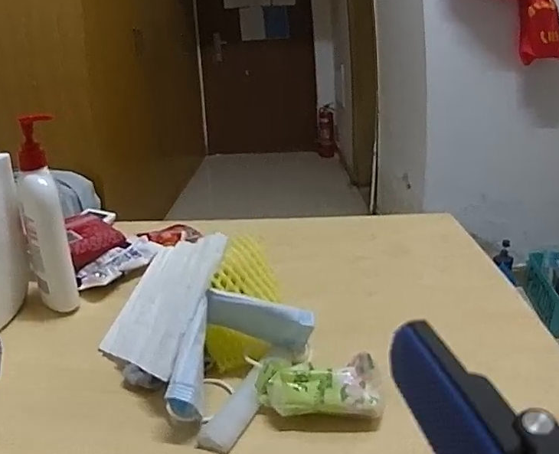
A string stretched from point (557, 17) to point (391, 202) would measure 1.184 m.
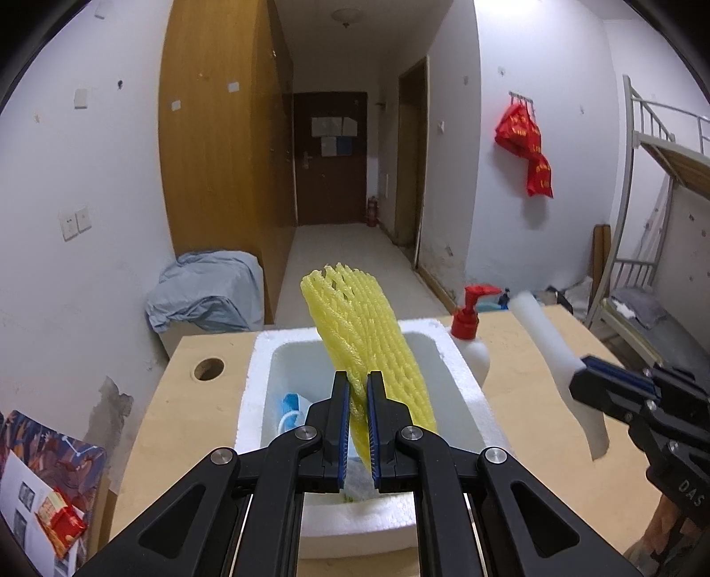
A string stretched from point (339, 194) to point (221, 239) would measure 2.715 m.
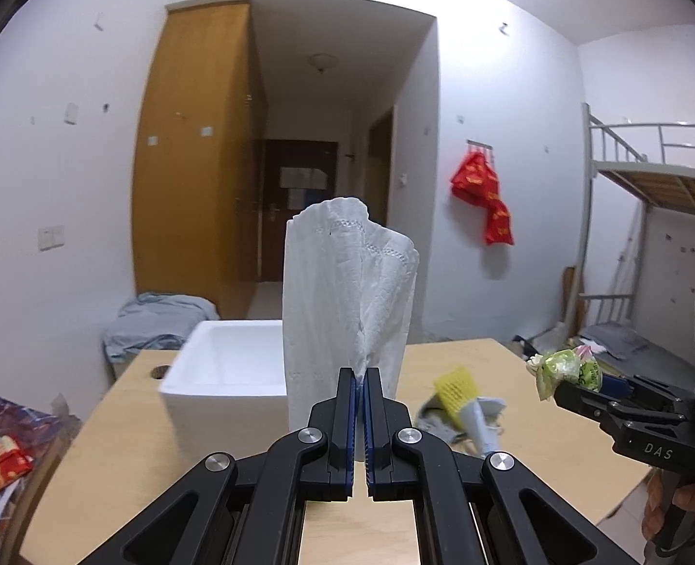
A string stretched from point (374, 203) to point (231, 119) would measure 1.731 m.
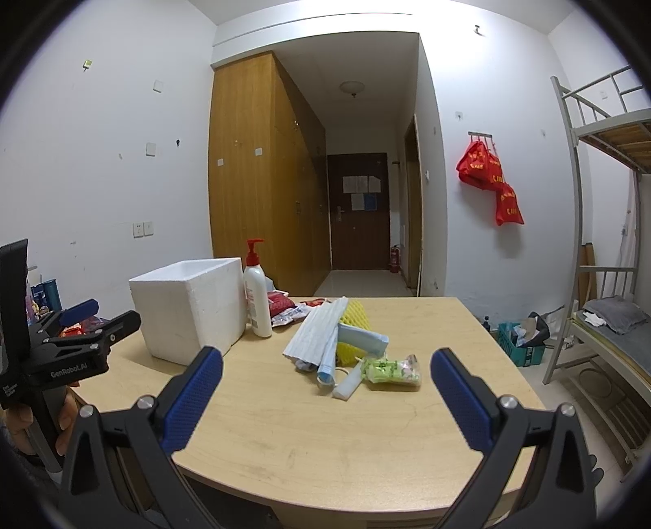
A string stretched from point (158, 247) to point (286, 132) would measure 1.539 m.
